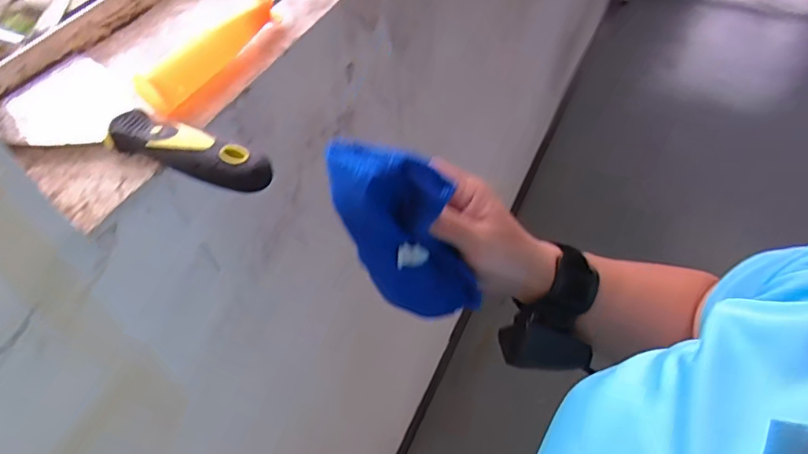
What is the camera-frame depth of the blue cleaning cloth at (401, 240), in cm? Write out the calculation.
Opposite edges: (384, 147), (425, 317)
Physical size across the view: about 11.6 cm
Size in pixels = sqrt((425 - 384)^2 + (317 - 147)^2) = 175 px
Focal length: about 520 px
Depth = focal length * physical size / size in pixels = 520 * 11.6 / 175 = 34.5 cm
